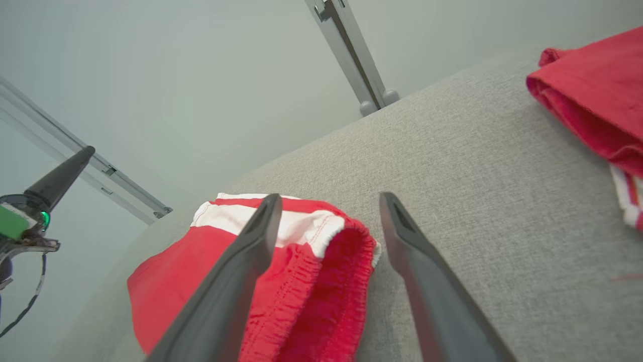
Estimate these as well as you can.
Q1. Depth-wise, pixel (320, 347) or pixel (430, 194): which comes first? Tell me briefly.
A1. Pixel (320, 347), by the look of it.

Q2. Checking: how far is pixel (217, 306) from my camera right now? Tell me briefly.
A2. Approximately 6 cm.

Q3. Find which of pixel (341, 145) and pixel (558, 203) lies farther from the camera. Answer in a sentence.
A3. Pixel (341, 145) is further away.

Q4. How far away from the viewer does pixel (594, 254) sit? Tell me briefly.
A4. Approximately 11 cm.

